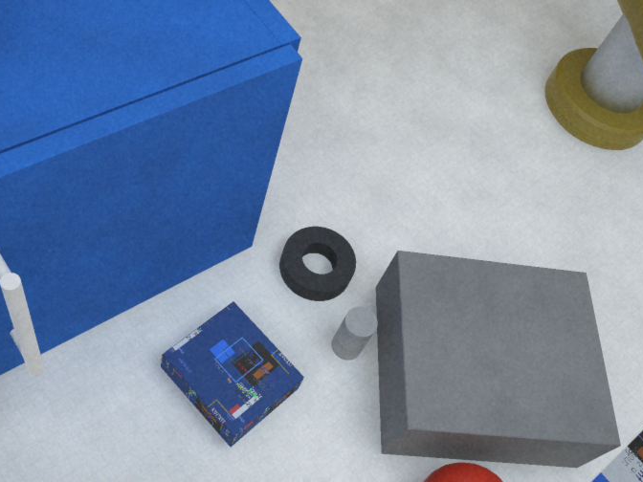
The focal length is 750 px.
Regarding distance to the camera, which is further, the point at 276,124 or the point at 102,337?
the point at 102,337

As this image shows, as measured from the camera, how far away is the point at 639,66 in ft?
2.547

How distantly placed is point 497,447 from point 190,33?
0.385m

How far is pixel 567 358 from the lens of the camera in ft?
2.023

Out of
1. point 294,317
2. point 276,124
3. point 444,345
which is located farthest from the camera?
point 294,317

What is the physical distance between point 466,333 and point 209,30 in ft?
1.015

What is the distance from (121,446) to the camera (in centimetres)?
57.3

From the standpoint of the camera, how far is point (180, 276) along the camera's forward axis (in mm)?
639

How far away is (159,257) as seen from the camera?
58.5 centimetres

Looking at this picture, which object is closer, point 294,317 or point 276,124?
point 276,124

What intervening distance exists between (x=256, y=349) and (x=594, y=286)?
1.162ft

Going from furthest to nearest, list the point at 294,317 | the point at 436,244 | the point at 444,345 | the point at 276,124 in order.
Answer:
the point at 436,244 > the point at 294,317 > the point at 444,345 > the point at 276,124

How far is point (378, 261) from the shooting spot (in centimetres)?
70.9

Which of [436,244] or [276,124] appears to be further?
[436,244]

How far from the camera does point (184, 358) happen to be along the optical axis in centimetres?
58.9

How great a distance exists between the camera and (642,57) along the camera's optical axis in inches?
29.51

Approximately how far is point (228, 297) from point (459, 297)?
198 millimetres

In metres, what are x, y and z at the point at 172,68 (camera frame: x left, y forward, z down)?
(0.090, 0.454, -0.104)

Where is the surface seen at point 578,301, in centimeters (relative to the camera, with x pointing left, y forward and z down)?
(-22.0, 64.8, 5.2)

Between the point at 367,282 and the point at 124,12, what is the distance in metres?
0.333

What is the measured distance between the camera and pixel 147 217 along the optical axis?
1.717 feet

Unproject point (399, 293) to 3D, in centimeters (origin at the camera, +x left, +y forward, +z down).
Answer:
(-6.4, 61.6, 4.3)

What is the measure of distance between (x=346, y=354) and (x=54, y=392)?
0.237 meters
